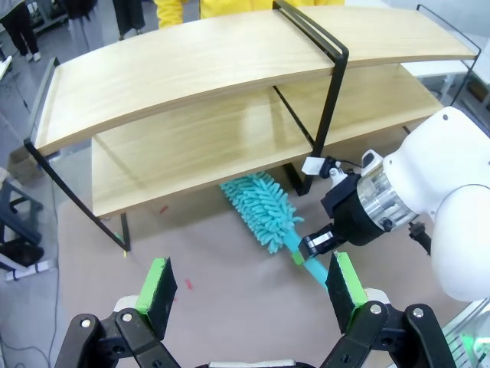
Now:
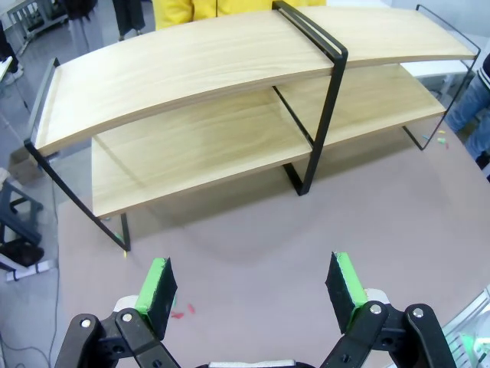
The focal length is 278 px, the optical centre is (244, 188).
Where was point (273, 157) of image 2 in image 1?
[273, 157]
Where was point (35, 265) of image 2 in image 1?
[35, 265]
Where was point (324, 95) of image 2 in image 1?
[324, 95]
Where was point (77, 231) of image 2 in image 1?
[77, 230]
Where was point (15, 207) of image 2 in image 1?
[15, 206]
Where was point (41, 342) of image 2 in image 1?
[41, 342]
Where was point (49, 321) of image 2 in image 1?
[49, 321]
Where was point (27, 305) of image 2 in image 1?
[27, 305]
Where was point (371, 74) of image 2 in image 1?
[372, 74]
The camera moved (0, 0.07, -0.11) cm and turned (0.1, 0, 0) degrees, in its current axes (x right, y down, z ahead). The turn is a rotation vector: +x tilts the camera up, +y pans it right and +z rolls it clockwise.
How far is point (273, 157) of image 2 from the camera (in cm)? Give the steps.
Match in image 1: (273, 157)
Lens distortion: small
Without the rotation = (273, 157) rotated by (-0.1, 0, 0) degrees = (273, 157)
Disparity in x = 273 - 273 = 0 px, too small to triangulate
Depth by eye ≈ 47.9 cm
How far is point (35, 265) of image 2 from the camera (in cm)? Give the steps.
Match in image 1: (35, 265)
Lens distortion: too large to triangulate
Depth by eye ≈ 130.6 cm
